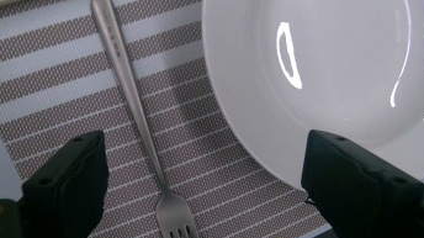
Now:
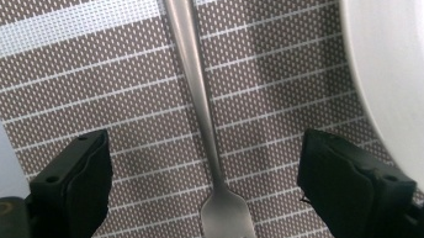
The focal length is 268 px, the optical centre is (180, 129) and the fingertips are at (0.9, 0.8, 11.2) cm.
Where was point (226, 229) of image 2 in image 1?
[174, 221]
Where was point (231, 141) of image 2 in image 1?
[170, 160]
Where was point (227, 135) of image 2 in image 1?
[167, 156]
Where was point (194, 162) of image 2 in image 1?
[147, 176]
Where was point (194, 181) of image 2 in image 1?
[148, 190]
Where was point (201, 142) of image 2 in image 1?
[150, 162]
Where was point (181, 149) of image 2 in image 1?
[138, 169]
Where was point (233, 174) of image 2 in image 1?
[174, 182]
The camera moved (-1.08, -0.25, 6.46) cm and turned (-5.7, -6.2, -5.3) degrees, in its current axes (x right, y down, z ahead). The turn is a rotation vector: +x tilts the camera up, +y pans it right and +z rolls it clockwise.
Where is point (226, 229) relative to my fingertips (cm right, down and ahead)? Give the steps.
Match in image 1: (174, 221)
Lens distortion: small
Without the rotation = (174, 221) rotated by (5.7, 6.2, 5.3) degrees = (196, 193)
Disparity in y = 193 - 229 = -36 px
Pixels from centre = 193 - 129 = 64 px
Depth = (focal length * move down - pixels from centre * move ahead) / disparity = (268 * (-0.25) - 64 * 6.46) / (-36) = (-67 - 413.44) / (-36) = -480.44 / (-36) = 13.3 cm
Right of the camera = (x - centre x) * depth / focal length = (226 - 180) * 13.3 / 268 = 2.3 cm
Down from the camera = (y - centre y) * depth / focal length = (229 - 129) * 13.3 / 268 = 5.0 cm
Offset = (right, down, depth) - fingertips = (2.3, 5.0, 13.3) - (0.9, 0.8, 11.2) = (1.4, 4.2, 2.1) cm
Is that point where the fingertips would close? no
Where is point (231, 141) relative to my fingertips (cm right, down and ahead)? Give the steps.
Match in image 1: (170, 160)
Lens distortion: small
Without the rotation = (170, 160) rotated by (5.7, 6.2, 5.3) degrees = (197, 134)
Disparity in x = 197 - 231 = -34 px
Pixels from centre = 197 - 180 = 17 px
Depth = (focal length * move right - pixels from centre * move ahead) / disparity = (268 * (-1.08) - 17 * 6.46) / (-34) = (-289.44 - 109.82) / (-34) = -399.26 / (-34) = 11.7 cm
Right of the camera = (x - centre x) * depth / focal length = (231 - 180) * 11.7 / 268 = 2.2 cm
Down from the camera = (y - centre y) * depth / focal length = (141 - 129) * 11.7 / 268 = 0.5 cm
Offset = (right, down, depth) - fingertips = (2.2, 0.5, 11.7) - (0.9, 0.8, 11.2) = (1.3, -0.3, 0.5) cm
Is that point where the fingertips would close? maybe
